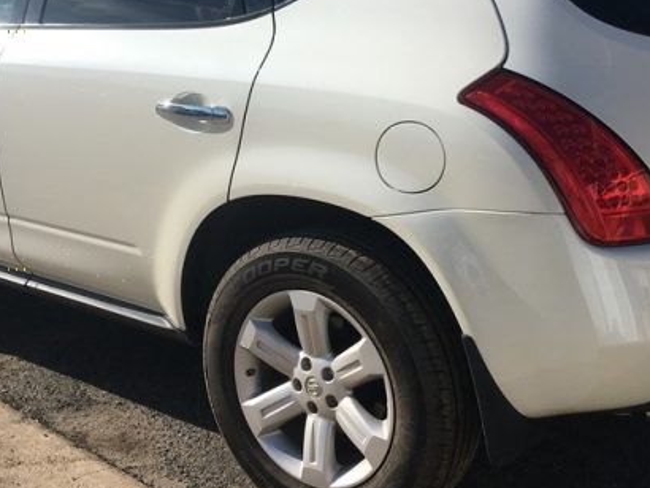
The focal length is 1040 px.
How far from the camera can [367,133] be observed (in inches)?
99.6

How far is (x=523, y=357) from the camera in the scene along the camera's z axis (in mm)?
2404

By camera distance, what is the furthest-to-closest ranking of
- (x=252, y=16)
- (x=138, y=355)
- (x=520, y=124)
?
(x=138, y=355)
(x=252, y=16)
(x=520, y=124)

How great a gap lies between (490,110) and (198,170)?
35.5 inches

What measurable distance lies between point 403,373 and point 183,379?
4.91 ft

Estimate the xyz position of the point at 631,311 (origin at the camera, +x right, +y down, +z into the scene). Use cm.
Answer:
(68, 15, 233)

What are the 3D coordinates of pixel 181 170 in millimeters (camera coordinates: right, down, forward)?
(-404, -208, 2927)

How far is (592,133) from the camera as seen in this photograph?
92.2 inches

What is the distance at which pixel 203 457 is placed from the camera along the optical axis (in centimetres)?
330

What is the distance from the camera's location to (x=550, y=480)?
318 centimetres

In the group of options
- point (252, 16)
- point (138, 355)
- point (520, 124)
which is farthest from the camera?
point (138, 355)

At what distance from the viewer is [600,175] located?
7.64 feet

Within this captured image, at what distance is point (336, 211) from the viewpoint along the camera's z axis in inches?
105

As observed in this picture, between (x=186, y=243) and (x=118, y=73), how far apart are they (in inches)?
21.7

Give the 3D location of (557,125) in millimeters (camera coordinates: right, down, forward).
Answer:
(523, -266, 2335)

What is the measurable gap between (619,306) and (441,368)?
1.49ft

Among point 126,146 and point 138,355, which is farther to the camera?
point 138,355

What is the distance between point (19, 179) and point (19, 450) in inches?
33.9

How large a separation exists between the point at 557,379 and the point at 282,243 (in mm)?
793

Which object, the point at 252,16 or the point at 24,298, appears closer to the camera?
the point at 252,16

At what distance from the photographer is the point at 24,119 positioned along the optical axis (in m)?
3.31

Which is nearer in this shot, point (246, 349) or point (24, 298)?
point (246, 349)

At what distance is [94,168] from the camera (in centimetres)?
315
